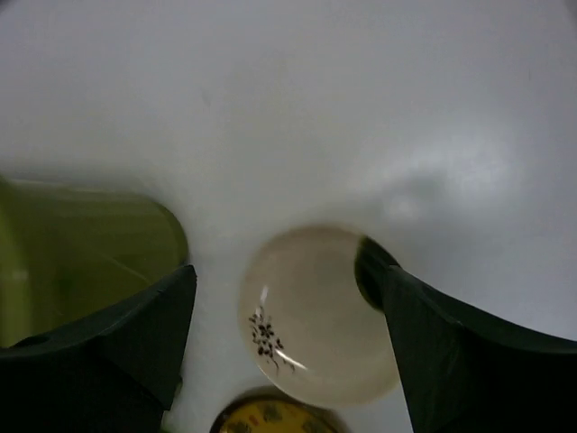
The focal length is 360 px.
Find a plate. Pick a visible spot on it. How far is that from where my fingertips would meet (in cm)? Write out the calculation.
Where the fingertips would meet: at (288, 272), depth: about 14.9 cm
Plate: at (284, 271), depth: about 30.3 cm
Ahead = object depth - fingertip depth = 30.3 - 14.9 = 15.4 cm
Right of the fingertips: about -0.6 cm
Down from the fingertips: about 2.1 cm
Distance = sqrt(ahead^2 + right^2 + down^2) = sqrt(15.4^2 + (-0.6)^2 + 2.1^2) = 15.6 cm
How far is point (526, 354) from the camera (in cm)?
5.7
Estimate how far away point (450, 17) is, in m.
0.247
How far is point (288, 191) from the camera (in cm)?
29.8
